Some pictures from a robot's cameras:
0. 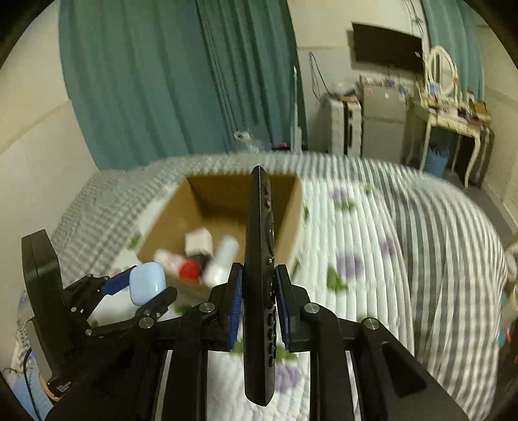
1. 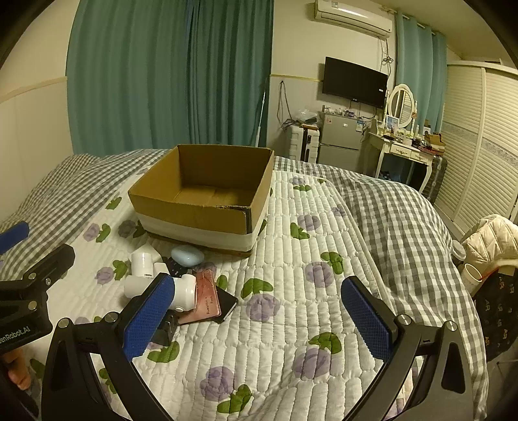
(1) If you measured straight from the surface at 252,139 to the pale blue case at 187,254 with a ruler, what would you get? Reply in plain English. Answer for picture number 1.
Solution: Close to 208.5 cm.
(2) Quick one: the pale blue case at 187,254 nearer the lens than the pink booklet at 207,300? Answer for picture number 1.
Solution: no
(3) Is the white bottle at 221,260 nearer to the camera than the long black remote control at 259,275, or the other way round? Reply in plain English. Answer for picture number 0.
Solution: Going with the long black remote control.
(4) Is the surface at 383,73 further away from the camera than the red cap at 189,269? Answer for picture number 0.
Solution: yes
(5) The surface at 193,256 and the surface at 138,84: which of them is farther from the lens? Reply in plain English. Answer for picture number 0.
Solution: The surface at 138,84 is more distant.
